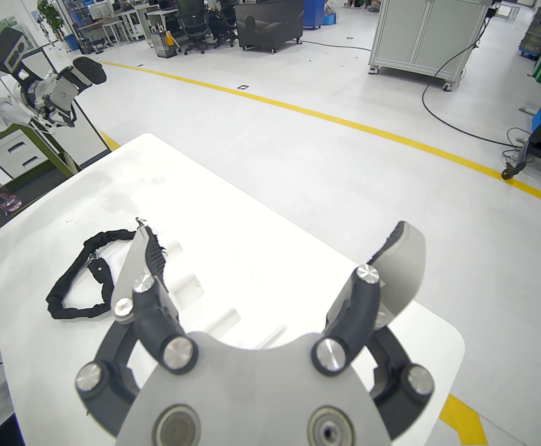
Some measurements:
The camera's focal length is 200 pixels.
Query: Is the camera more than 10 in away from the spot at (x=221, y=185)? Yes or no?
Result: yes
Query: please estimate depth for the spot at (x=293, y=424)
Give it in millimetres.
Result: Roughly 45 mm.
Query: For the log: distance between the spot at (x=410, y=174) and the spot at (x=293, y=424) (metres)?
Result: Close to 1.712 m.
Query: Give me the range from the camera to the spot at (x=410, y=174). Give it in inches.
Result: Around 53.9 in.
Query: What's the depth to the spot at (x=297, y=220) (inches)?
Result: It's 47.9 in away.
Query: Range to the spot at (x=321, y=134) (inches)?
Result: It's 69.3 in away.
